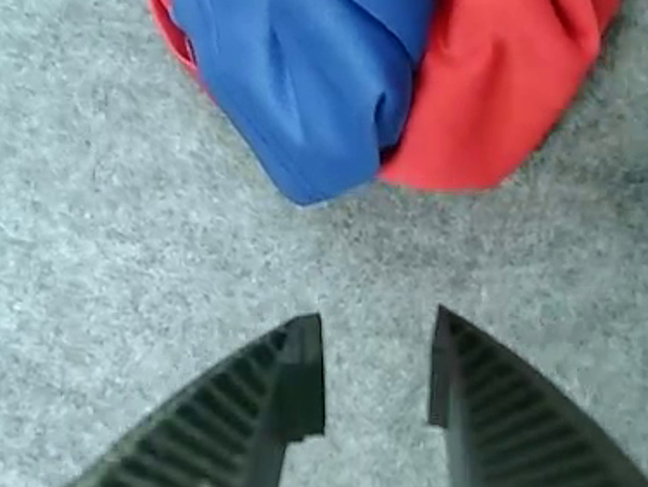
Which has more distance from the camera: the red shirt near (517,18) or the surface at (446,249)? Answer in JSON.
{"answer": "surface at (446,249)"}

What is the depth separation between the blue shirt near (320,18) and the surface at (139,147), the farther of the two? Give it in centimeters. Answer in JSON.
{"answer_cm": 8.7}

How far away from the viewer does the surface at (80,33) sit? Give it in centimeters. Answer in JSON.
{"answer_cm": 29.0}

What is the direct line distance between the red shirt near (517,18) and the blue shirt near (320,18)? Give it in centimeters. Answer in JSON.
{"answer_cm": 5.2}

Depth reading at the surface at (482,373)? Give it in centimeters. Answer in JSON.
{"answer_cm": 11.7}

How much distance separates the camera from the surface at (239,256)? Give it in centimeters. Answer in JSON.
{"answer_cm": 28.0}

